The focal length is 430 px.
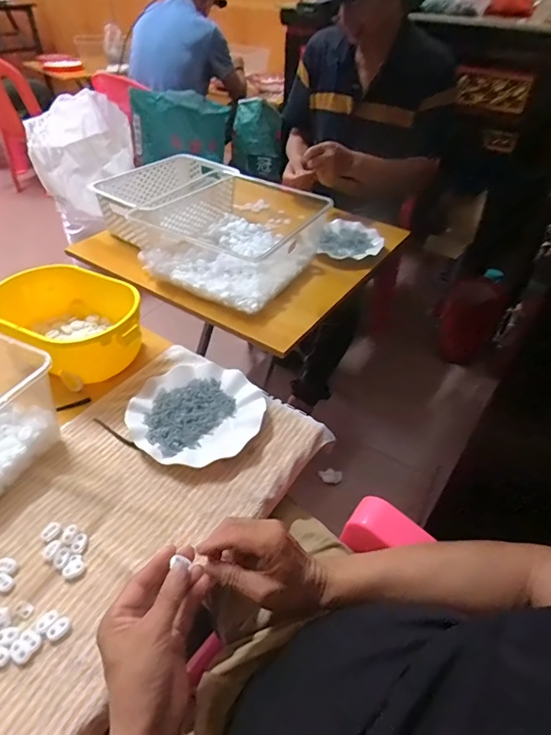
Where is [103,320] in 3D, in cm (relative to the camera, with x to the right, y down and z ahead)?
(-30.3, -8.3, 76.3)

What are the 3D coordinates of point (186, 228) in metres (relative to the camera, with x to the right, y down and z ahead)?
(-0.199, -0.310, 0.968)

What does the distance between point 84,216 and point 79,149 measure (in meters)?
0.421

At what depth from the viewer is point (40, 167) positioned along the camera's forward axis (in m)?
1.501

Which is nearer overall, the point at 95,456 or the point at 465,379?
the point at 95,456

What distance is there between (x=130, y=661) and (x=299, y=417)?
368 mm

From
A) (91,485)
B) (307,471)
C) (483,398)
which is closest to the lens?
(91,485)

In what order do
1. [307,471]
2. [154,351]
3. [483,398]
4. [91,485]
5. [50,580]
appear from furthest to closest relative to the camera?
[483,398] > [307,471] > [154,351] > [91,485] > [50,580]

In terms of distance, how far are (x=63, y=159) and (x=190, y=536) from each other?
4.564 ft

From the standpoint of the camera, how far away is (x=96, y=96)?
160.4cm

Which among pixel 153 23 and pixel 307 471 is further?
pixel 153 23

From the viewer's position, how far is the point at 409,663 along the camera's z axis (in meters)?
0.339

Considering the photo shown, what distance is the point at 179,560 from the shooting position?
409 millimetres

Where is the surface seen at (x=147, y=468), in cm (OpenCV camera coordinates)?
(-16.3, 12.9, 55.3)

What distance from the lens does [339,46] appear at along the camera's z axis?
3.592 ft

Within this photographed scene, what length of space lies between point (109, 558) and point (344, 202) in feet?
3.965

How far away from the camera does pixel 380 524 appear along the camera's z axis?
1.773ft

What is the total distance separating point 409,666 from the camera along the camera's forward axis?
1.111ft

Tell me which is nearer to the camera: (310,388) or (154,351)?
(154,351)

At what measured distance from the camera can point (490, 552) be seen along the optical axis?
0.444 meters

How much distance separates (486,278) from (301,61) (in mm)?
944

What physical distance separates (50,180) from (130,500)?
1.442 meters

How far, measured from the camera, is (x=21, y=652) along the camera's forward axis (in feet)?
1.349
